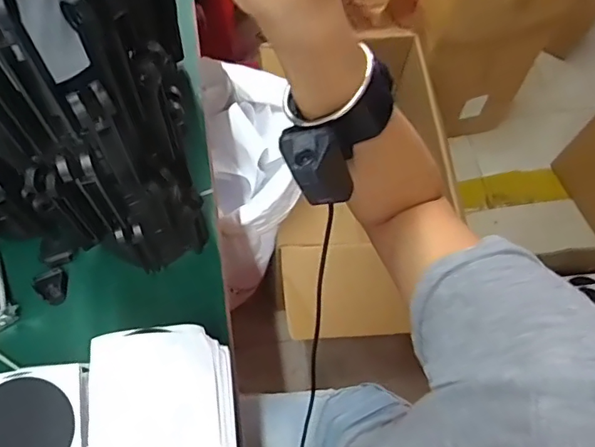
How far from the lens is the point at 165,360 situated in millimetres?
422

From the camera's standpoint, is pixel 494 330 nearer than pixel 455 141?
Yes

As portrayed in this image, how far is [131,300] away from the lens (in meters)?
0.54

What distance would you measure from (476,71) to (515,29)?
0.13 meters

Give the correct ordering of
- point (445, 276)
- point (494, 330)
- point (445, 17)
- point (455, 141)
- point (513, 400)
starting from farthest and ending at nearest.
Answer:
point (455, 141), point (445, 17), point (445, 276), point (494, 330), point (513, 400)

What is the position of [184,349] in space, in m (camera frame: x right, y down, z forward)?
(-0.101, 0.112, 0.427)

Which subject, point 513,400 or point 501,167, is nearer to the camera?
point 513,400

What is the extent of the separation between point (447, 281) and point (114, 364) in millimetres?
290

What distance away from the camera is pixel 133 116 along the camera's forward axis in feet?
1.11

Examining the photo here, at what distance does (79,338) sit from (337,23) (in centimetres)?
40.9

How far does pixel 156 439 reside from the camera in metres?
0.39

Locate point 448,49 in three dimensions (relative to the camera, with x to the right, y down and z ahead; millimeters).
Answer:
(355, -410, 1274)

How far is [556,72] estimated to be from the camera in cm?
150.0

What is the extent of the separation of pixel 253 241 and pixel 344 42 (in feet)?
2.21

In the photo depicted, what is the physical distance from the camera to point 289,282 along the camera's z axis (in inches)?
37.95

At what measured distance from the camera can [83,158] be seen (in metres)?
0.33

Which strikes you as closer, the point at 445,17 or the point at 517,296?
the point at 517,296

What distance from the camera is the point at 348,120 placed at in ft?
1.01

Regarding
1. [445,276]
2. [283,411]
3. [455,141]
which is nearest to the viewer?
[445,276]

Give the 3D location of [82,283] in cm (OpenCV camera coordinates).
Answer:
(-24.1, 6.8, 53.6)

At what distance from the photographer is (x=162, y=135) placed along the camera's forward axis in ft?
1.28

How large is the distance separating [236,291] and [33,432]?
0.68m

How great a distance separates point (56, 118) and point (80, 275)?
0.947ft
